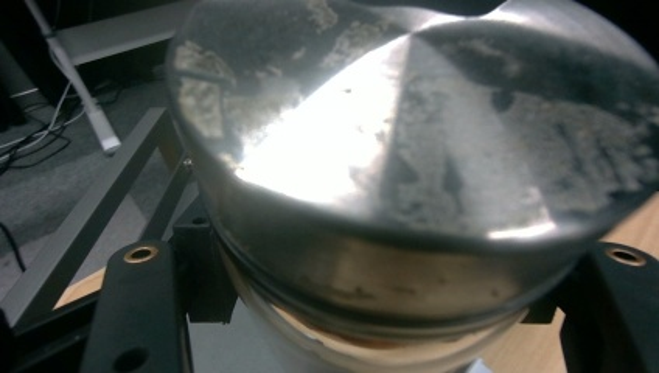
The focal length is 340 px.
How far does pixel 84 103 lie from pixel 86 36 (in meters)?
0.314

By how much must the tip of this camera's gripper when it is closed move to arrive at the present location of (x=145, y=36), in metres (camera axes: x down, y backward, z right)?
(-0.762, -1.579, -0.941)

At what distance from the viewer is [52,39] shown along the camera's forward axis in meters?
1.491

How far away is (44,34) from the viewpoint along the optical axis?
4.854 ft

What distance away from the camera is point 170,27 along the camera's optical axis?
1744mm

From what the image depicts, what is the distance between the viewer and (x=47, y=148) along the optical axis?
5.113 ft

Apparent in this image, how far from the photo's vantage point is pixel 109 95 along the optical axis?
1854 mm

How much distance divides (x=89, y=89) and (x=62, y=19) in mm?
349

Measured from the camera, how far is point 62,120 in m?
1.712

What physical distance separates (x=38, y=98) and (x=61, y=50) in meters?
0.473

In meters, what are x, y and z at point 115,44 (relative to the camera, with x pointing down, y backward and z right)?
(-0.697, -1.634, -1.045)

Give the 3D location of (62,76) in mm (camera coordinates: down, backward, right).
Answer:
(-570, -1732, -1382)

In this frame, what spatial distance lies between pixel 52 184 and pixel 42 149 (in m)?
0.295

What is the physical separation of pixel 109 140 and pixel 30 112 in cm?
69.6

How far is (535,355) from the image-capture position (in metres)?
0.253

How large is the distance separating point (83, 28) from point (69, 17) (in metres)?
0.109

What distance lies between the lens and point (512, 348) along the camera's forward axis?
25.8 cm

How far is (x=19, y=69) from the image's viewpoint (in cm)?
170.4

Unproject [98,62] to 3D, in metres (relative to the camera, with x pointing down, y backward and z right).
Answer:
(-0.676, -1.825, -1.261)
